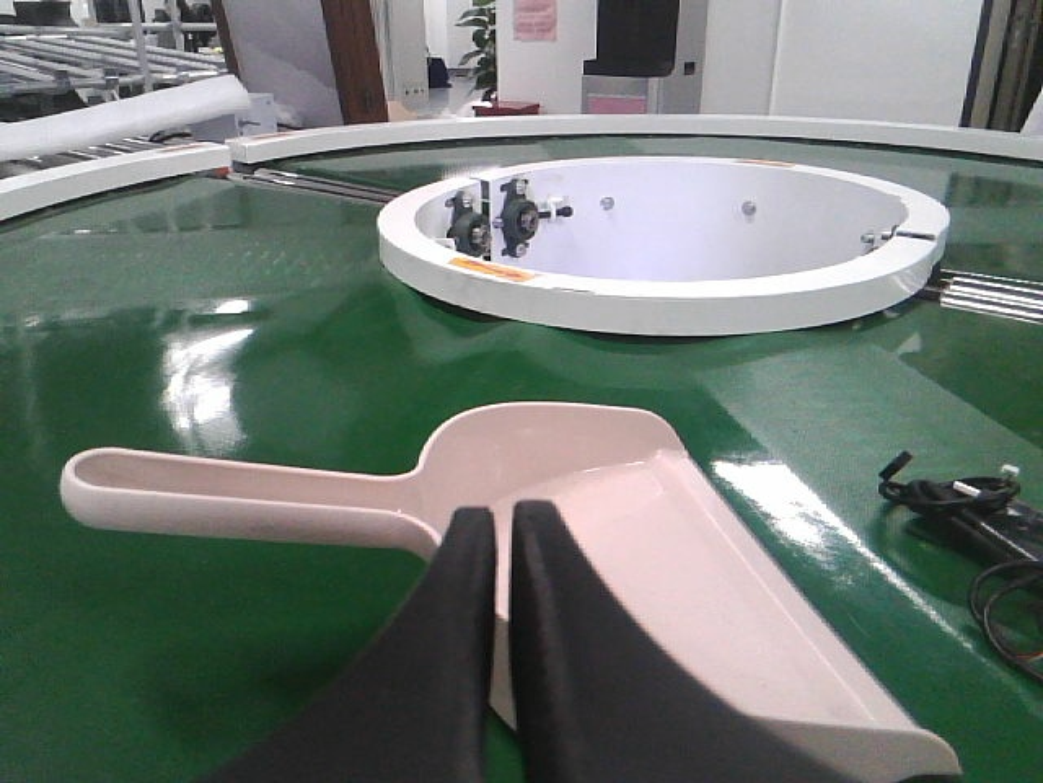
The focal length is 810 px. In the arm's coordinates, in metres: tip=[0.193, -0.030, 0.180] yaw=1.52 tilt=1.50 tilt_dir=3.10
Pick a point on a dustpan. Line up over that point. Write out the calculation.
Dustpan: at (685, 540)
Going straight down, the gripper lands at: (497, 560)
Error right in the image: about 0.084 m
Error up in the image: about 0.215 m
Image right, in the arm's axes = (cos(yaw), sin(yaw)) = (cos(1.52), sin(1.52)) = (0.051, 0.999)
Image up, in the arm's axes = (-sin(yaw), cos(yaw)) = (-0.999, 0.051)
Move = error right * image right + error up * image up = 0.084 * (0.051, 0.999) + 0.215 * (-0.999, 0.051) = (-0.211, 0.095) m
Target = tip + move = (0.193, -0.030) + (-0.211, 0.095) = (-0.018, 0.065) m
Length of the move = sqrt((-0.211)^2 + 0.095^2) = 0.231 m
Lined up already (within 0.02 m)? 0.231 >= 0.02, so no
